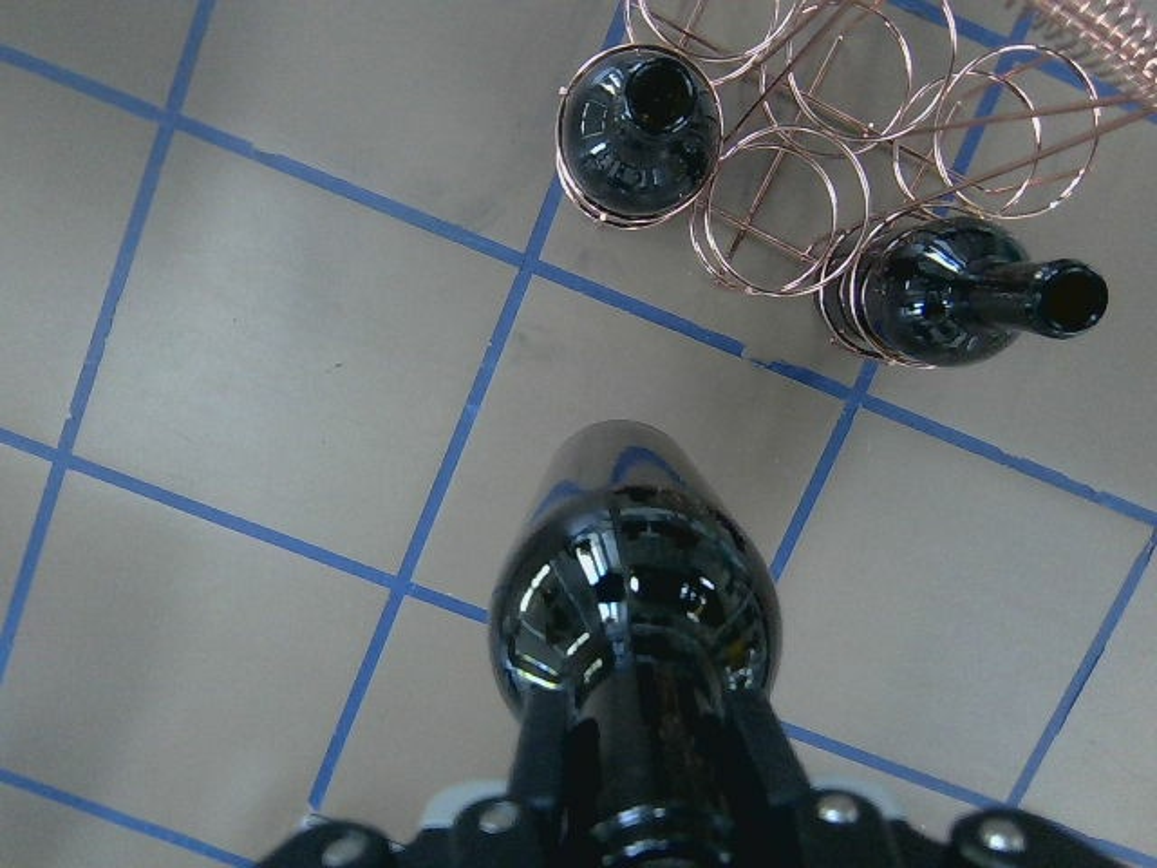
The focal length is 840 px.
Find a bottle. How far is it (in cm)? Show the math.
Location: (950, 290)
Opposite edges: (953, 218), (989, 356)
Size in the image = sqrt((989 - 953)^2 + (356 - 218)^2) = 143 px
True size: about 6.8 cm
Depth = focal length * true size / size in the image = 840 * 6.8 / 143 = 39.9 cm
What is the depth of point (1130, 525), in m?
0.590
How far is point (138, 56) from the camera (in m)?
0.529
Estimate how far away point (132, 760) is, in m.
0.611
